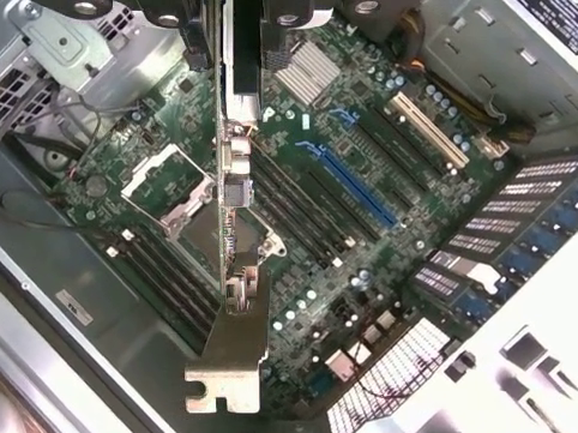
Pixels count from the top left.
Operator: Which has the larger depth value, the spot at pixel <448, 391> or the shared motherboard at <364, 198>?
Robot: the shared motherboard at <364, 198>
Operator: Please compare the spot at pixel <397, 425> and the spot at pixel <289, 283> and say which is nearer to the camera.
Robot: The spot at pixel <397, 425>.
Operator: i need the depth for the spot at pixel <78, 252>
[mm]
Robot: Around 392mm.
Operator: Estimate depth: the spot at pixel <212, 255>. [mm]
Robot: The camera is 425mm from the spot at pixel <212, 255>.
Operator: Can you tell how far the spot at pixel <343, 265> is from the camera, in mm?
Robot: Somewhere near 430mm.
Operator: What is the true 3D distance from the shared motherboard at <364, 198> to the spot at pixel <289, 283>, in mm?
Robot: Somewhere around 101mm.
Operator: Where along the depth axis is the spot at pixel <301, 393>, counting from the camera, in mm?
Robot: 432mm.
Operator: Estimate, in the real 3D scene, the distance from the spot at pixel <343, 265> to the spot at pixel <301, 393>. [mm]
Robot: Roughly 120mm.
